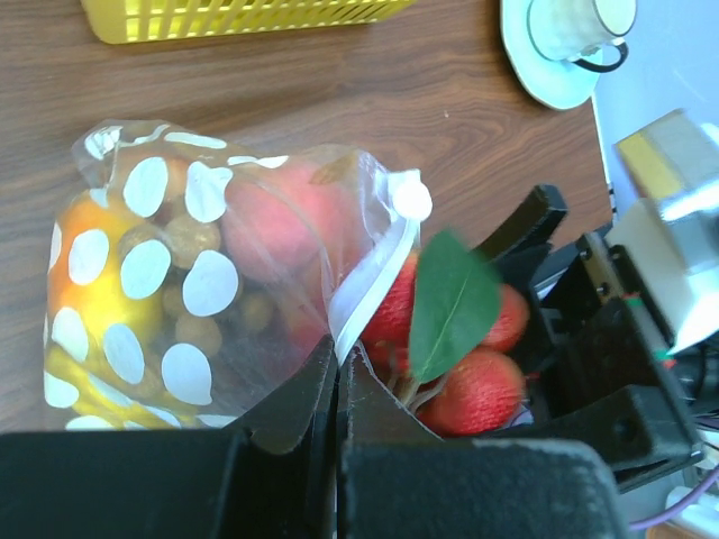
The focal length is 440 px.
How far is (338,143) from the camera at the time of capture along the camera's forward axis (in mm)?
418

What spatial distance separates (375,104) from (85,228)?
295mm

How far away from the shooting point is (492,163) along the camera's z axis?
20.60 inches

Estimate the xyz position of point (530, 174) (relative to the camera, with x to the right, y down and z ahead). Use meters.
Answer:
(0.210, -0.126, 0.559)

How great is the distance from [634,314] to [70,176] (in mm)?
355

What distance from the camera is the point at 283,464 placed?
0.042 m

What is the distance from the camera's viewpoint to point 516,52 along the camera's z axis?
0.513 m

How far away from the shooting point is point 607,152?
25.88 inches

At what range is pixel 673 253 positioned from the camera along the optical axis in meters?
0.157

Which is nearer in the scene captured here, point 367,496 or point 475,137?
point 367,496

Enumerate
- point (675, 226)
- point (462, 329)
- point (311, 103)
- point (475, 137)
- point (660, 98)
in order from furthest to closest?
point (660, 98) → point (475, 137) → point (311, 103) → point (462, 329) → point (675, 226)

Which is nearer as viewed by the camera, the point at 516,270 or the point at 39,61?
the point at 516,270

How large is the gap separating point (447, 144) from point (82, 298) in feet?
1.272

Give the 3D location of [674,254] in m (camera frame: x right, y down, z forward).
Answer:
(0.110, -0.007, 0.155)

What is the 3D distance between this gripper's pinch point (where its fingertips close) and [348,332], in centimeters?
1.6

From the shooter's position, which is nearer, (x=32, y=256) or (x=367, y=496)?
(x=367, y=496)

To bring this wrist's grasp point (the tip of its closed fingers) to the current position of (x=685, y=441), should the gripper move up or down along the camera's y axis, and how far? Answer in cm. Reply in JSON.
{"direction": "down", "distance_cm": 2.7}

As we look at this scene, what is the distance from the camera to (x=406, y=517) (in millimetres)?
31

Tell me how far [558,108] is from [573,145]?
7.4 cm

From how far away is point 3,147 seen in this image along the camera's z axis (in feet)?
0.954

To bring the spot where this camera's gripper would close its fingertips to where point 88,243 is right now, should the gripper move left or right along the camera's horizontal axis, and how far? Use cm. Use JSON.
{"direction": "left", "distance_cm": 14.1}

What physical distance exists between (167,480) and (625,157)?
0.165 meters

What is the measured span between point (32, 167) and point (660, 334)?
1.241 feet

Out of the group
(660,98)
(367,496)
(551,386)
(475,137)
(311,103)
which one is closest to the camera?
(367,496)

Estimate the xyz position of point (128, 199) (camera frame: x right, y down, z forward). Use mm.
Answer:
(-134, -42, 245)

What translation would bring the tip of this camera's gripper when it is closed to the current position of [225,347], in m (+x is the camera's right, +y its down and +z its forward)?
(-0.062, 0.012, 0.067)

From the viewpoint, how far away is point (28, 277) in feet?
0.983
